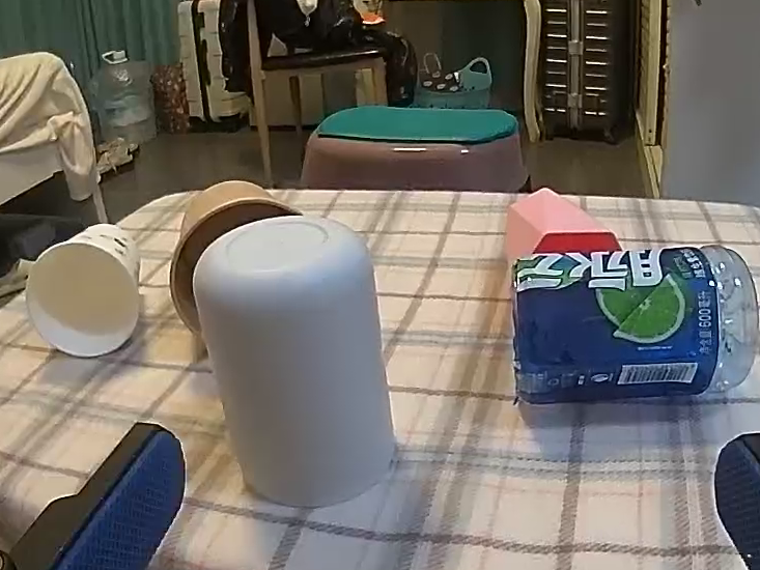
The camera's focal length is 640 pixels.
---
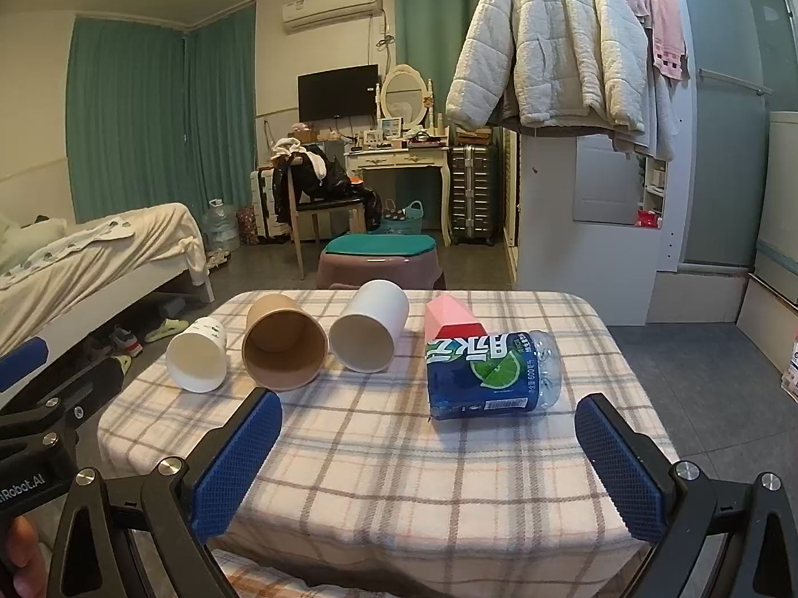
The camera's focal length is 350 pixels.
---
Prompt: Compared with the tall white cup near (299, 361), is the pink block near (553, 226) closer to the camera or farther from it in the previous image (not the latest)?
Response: Farther.

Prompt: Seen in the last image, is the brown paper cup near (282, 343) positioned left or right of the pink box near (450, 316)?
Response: Left.

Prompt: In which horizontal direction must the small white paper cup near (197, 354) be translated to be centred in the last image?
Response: Right.

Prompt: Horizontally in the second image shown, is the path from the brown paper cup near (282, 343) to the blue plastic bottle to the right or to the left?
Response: Right.

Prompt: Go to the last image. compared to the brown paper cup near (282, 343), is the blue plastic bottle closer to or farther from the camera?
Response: Closer.

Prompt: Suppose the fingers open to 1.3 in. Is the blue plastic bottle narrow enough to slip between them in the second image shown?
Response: No.

